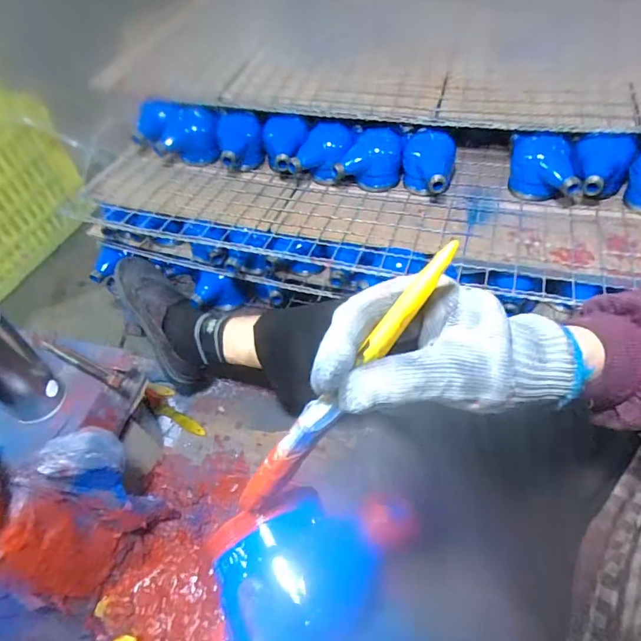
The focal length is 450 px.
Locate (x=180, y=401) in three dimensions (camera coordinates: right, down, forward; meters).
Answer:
(-0.262, 0.152, 0.852)

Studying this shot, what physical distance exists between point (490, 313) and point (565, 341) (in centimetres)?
5.2

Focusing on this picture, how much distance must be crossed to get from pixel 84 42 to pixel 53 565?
42.72 inches

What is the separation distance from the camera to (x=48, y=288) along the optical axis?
106.7 cm

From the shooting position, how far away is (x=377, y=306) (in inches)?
8.92

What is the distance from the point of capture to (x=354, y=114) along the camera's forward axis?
749 mm

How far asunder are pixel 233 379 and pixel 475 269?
48.3 cm

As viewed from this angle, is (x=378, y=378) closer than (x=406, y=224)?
Yes

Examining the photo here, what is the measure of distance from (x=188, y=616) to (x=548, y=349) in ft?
1.999

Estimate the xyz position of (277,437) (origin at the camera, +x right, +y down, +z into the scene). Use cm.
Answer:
(-7.5, 20.3, 79.1)

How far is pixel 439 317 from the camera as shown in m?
0.234

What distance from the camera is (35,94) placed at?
3.893 feet

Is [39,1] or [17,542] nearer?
[17,542]

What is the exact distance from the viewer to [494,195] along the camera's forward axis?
2.357 feet

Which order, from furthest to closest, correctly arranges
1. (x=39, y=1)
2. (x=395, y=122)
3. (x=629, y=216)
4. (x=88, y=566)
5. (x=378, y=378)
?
1. (x=39, y=1)
2. (x=395, y=122)
3. (x=629, y=216)
4. (x=88, y=566)
5. (x=378, y=378)

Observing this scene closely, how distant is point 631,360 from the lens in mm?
282

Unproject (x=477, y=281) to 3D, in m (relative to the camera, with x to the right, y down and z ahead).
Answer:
(0.218, -0.055, 0.633)

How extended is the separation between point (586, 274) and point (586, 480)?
1.031 feet

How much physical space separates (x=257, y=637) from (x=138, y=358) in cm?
77.6

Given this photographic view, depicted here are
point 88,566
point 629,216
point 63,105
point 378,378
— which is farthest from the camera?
point 63,105

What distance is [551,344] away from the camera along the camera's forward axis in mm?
250

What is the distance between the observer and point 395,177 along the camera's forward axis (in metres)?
0.739

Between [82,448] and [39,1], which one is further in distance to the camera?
[39,1]
